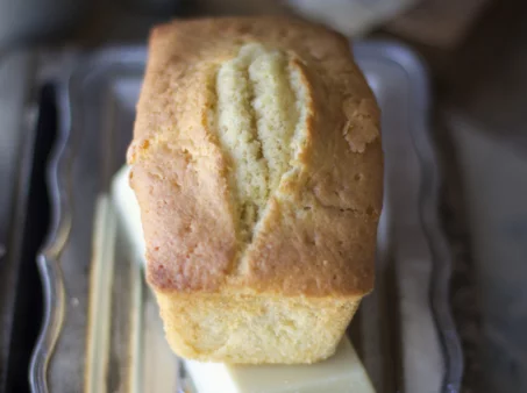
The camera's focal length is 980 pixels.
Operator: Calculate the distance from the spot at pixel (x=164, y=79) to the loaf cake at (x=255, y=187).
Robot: 74 millimetres
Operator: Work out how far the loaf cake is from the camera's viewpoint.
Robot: 421 millimetres
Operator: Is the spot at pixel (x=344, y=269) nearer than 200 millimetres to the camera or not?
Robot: No
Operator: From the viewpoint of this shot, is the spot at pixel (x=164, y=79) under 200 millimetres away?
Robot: No
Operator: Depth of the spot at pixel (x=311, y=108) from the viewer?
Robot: 436 millimetres
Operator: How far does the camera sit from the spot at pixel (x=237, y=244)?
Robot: 409 millimetres
